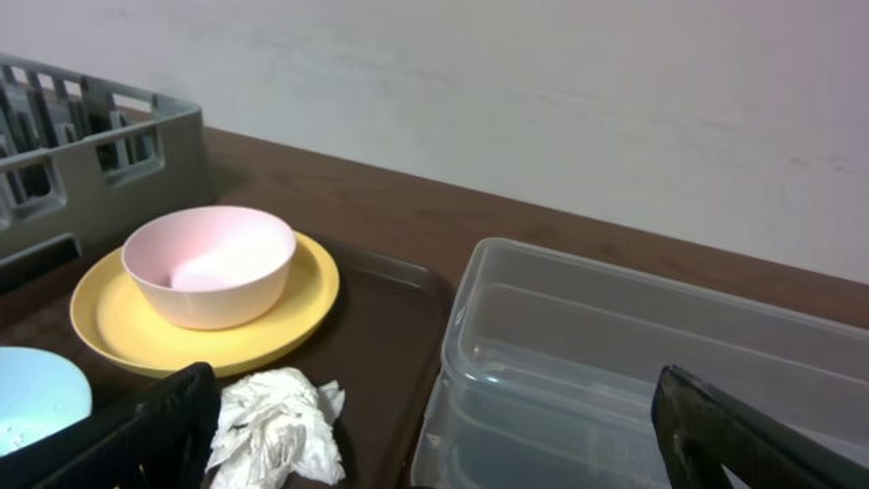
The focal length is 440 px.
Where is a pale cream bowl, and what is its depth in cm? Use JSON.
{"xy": [207, 257], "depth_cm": 36.4}
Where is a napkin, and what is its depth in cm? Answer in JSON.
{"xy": [273, 442], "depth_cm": 22.6}
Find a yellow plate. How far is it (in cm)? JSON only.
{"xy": [152, 347], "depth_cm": 29.4}
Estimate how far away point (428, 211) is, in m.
0.534
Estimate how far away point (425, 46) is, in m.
0.545
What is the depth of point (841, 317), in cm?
46.4
